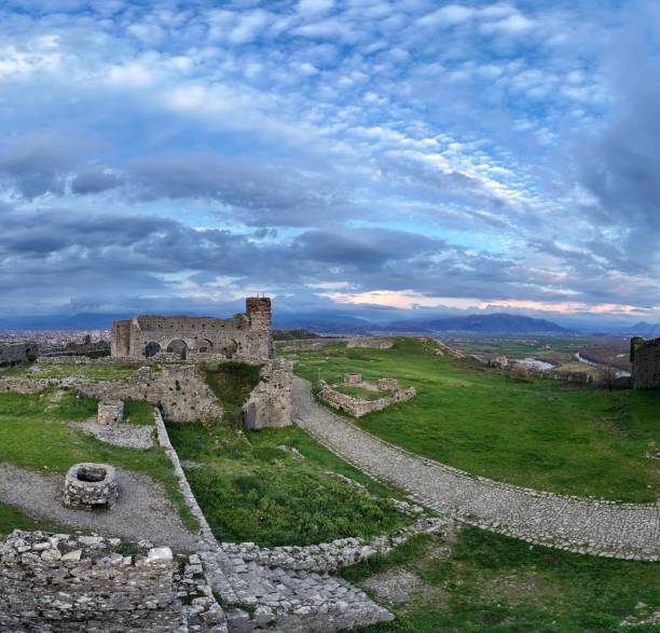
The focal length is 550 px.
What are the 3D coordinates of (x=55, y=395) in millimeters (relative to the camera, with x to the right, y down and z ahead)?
(-12341, 3540, 24531)

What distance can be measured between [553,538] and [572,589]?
389 centimetres

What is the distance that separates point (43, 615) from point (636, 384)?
44033mm

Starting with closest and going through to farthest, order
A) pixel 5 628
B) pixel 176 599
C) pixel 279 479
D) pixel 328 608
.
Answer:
1. pixel 5 628
2. pixel 176 599
3. pixel 328 608
4. pixel 279 479

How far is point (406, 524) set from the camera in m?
21.0

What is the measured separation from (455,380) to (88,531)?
1716 inches

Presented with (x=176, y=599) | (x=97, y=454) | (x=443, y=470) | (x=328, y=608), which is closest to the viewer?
(x=176, y=599)

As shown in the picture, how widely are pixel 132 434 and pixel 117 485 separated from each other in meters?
5.95

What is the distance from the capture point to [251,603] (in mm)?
12781

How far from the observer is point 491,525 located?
21.6m

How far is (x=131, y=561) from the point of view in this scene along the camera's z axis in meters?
11.9

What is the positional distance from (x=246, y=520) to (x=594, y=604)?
35.2ft

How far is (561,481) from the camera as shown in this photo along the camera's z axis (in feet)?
85.6

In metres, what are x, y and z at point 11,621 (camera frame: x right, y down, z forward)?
(-5.38, 5.15, 9.21)

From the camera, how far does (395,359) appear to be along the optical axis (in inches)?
2768

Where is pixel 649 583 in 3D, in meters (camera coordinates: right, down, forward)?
(9.84, 8.23, 16.78)

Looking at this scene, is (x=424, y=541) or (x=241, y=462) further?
(x=241, y=462)

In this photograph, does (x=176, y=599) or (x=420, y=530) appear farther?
(x=420, y=530)

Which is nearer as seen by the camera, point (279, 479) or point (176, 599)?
point (176, 599)

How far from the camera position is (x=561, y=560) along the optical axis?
1886cm

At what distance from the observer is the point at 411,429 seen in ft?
112

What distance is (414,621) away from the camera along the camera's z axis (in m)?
14.2

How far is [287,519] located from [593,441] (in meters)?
21.0
